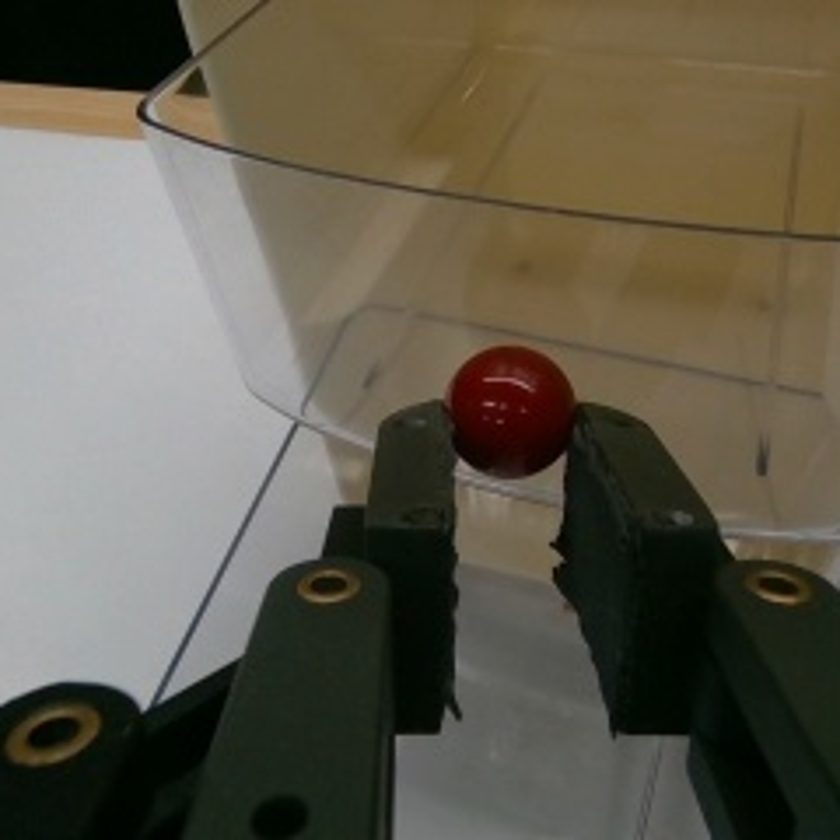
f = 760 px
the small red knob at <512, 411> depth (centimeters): 10
